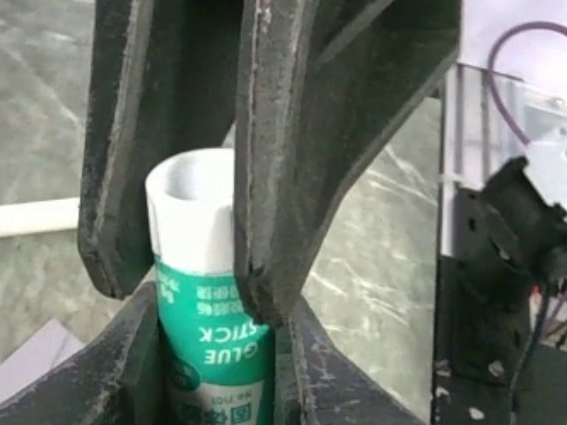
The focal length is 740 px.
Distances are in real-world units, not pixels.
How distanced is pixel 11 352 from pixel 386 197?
1.201 ft

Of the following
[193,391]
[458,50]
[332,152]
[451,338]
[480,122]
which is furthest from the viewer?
[480,122]

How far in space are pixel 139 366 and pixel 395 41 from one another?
80 mm

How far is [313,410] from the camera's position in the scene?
85 millimetres

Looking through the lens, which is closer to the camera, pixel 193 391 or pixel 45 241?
pixel 193 391

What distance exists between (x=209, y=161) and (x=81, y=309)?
1.599ft

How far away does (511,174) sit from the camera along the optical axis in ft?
1.866

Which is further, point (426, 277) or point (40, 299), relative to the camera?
point (426, 277)

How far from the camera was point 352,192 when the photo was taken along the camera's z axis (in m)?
0.703

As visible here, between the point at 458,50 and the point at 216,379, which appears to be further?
the point at 458,50

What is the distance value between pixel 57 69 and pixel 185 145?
2.111ft

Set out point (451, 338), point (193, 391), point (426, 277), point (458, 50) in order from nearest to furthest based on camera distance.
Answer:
point (193, 391) < point (458, 50) < point (451, 338) < point (426, 277)

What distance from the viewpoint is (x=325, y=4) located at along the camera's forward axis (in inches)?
4.39

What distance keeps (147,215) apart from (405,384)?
51.9 centimetres

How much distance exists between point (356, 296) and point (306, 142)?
1.751ft

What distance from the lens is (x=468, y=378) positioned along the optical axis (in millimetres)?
606

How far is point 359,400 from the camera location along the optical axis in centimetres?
8.8

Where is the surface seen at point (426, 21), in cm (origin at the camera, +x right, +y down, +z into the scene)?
(2.8, -3.7, 14.4)

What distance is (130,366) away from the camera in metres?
0.099

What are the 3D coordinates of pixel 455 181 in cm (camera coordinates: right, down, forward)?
(17.0, -3.0, 73.8)

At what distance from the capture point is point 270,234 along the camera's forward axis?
99mm

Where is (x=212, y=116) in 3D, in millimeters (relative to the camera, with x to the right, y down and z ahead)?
(-12, -16, 126)

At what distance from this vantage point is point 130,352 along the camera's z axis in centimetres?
10.2
